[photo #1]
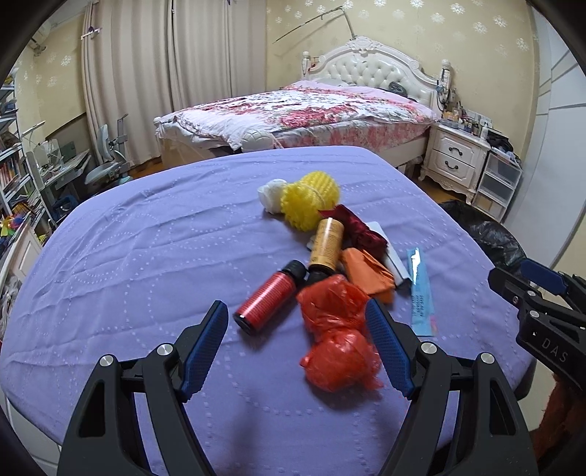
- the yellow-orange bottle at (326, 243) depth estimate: 19.1 centimetres
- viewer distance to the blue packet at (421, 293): 17.2 centimetres
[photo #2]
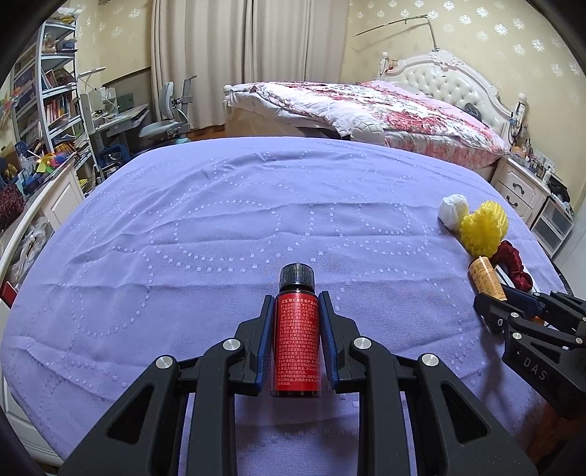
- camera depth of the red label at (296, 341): 9.2 centimetres
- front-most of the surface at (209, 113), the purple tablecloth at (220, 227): the purple tablecloth at (220, 227)
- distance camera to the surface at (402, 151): 37.8 centimetres
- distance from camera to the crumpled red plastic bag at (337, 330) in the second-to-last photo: 13.0 centimetres
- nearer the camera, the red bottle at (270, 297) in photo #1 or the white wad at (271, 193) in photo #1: the red bottle
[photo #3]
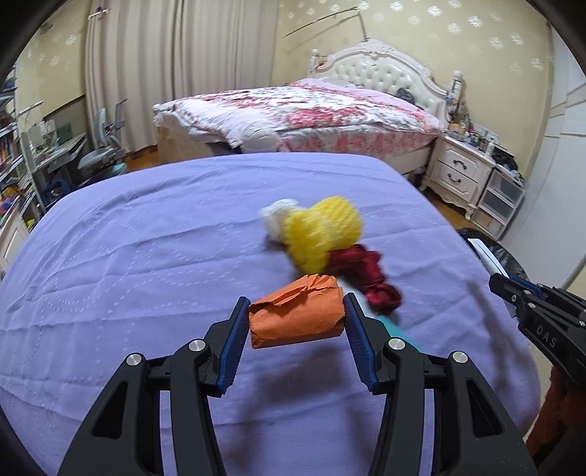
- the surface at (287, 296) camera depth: 11.1 centimetres
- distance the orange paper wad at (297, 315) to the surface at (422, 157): 179.2 centimetres
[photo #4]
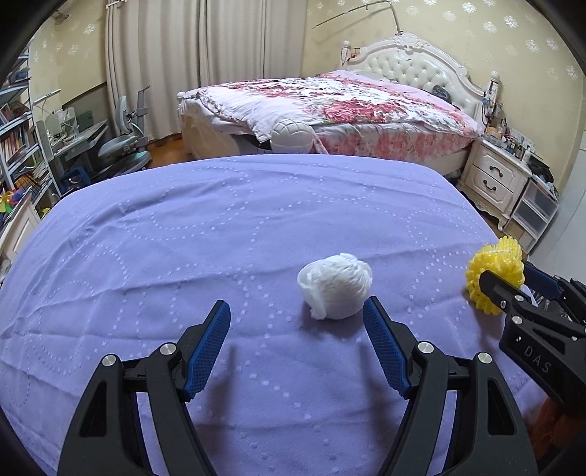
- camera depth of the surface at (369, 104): 64.8 centimetres
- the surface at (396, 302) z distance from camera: 14.6 centimetres
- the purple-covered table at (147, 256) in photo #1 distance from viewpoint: 21.9 centimetres
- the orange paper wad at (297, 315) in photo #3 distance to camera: 10.4 centimetres
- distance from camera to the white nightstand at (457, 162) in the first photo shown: 135.4 centimetres
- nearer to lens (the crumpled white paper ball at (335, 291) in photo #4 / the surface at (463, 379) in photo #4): the surface at (463, 379) in photo #4
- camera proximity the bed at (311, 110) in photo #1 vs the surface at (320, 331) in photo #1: the surface at (320, 331) in photo #1
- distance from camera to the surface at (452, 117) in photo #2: 118.6 centimetres
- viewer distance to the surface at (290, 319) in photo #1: 16.9 centimetres
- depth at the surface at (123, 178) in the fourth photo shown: 27.8 centimetres
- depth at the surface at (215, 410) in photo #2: 4.4 centimetres
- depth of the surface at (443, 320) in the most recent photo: 13.3 centimetres
